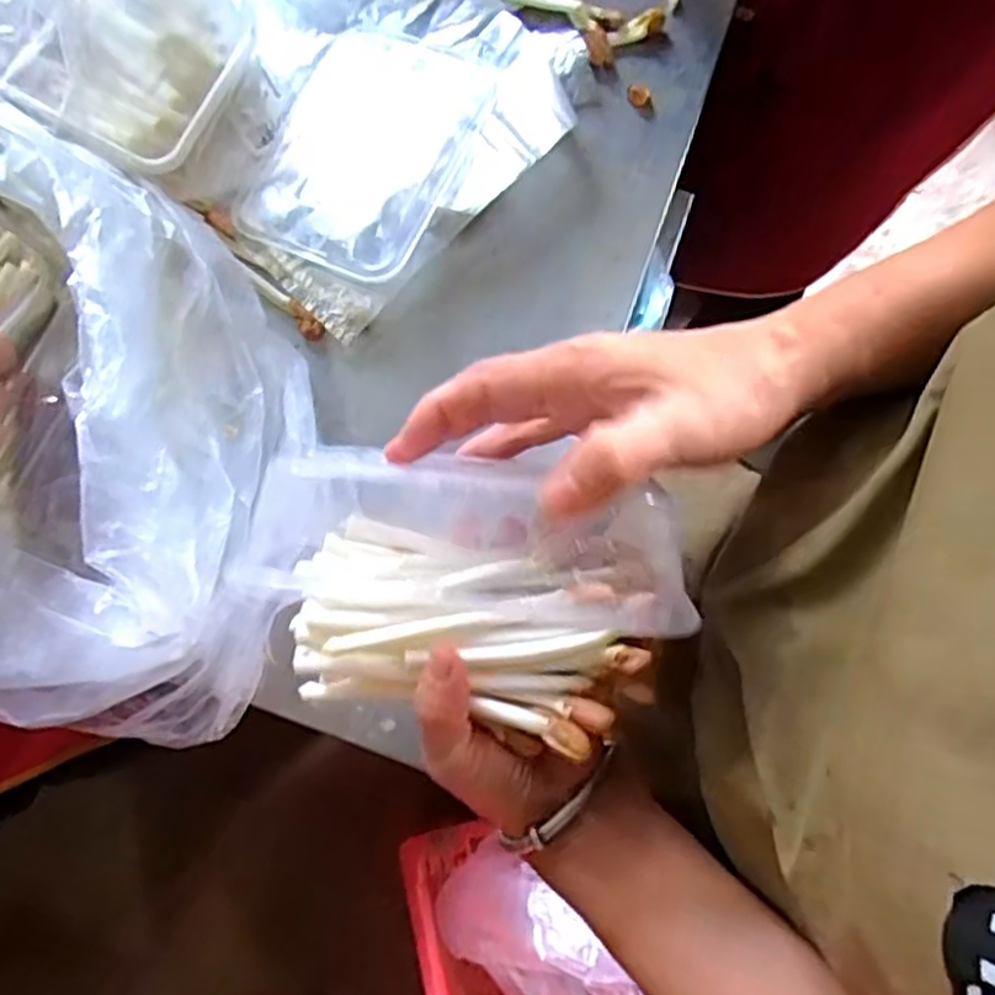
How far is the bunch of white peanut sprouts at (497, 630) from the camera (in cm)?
31.4
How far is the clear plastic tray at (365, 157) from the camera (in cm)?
47.4
